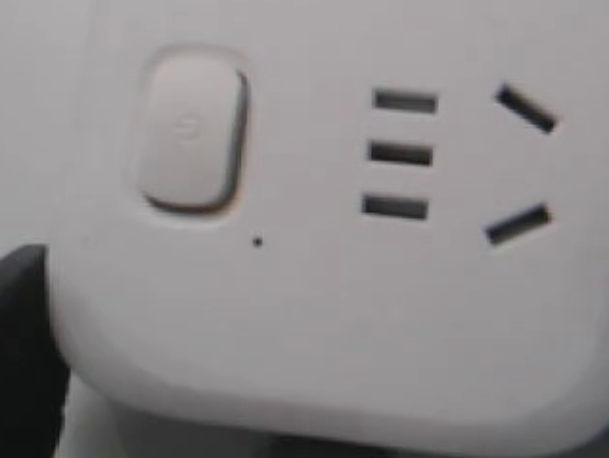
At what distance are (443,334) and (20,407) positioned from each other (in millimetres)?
44

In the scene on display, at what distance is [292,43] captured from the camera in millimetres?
111

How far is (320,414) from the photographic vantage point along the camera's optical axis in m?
0.11

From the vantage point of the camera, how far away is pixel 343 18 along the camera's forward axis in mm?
111

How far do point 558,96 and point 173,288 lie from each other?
4.9 centimetres

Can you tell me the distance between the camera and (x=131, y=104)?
11.3 cm

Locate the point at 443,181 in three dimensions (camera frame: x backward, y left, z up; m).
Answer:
(-0.107, -0.016, 0.005)

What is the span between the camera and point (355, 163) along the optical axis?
0.356 feet

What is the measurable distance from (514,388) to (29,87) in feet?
0.29

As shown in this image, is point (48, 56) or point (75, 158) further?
point (48, 56)

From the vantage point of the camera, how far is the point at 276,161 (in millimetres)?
109

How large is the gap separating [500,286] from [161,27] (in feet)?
0.17

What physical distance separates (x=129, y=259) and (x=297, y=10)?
0.116 ft

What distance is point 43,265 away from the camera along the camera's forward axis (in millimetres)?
111

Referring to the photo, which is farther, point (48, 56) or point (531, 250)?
point (48, 56)

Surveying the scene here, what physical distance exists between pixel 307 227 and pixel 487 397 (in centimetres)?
2.7

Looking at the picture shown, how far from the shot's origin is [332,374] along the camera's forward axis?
0.351ft

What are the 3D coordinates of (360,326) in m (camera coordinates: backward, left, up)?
(-0.107, -0.006, -0.011)

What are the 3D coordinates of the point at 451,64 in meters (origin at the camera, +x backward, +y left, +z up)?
(-0.109, -0.017, 0.019)

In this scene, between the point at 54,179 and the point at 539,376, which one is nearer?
the point at 539,376

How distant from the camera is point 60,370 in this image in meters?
0.10
